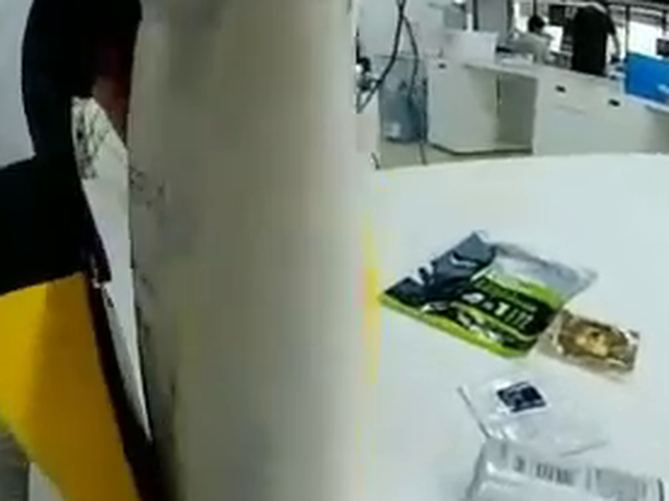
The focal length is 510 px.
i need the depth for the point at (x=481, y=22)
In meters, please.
Around 5.25 m
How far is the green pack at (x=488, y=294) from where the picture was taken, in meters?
Around 0.36 m
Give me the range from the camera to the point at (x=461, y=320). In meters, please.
Around 0.33 m
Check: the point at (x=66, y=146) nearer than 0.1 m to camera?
Yes
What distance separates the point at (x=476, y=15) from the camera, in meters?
Around 5.23 m
